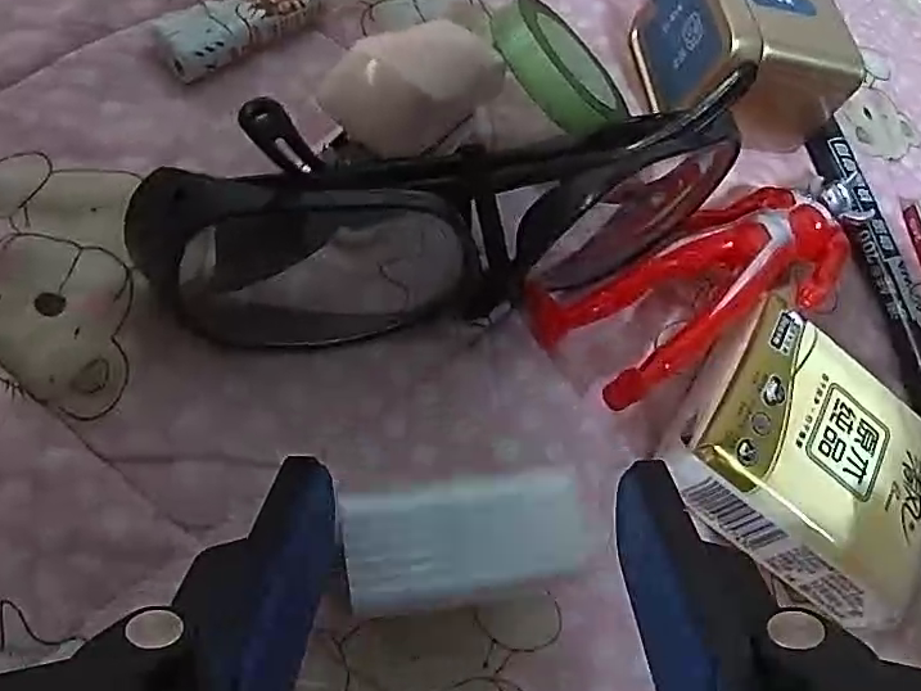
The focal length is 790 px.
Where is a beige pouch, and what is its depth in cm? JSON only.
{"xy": [403, 85], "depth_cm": 15.9}
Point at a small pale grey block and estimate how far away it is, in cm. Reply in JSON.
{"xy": [461, 541], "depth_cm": 13.8}
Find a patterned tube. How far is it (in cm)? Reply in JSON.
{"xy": [262, 14], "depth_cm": 19.5}
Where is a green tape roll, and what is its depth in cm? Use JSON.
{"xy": [558, 59], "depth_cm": 19.4}
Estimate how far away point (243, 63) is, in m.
0.195
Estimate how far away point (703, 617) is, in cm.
7.7
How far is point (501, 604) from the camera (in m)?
0.156
